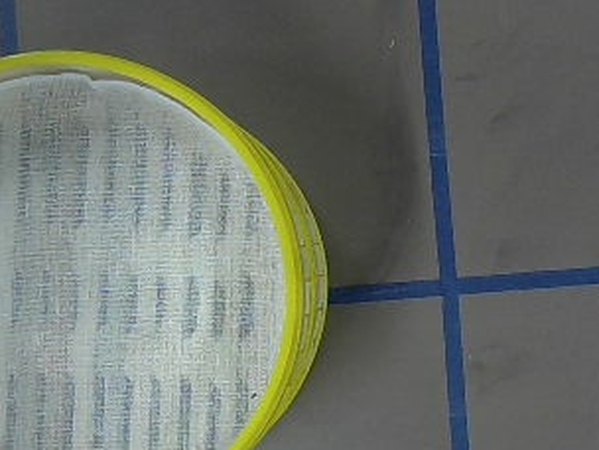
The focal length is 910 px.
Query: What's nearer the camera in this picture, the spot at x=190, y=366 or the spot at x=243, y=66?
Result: spot at x=190, y=366
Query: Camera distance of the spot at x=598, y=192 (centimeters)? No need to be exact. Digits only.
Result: 51
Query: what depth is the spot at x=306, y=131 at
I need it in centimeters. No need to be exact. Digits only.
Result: 53
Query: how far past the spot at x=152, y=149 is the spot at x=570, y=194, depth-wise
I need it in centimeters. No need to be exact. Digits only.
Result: 7
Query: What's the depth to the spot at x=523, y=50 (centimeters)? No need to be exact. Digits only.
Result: 52
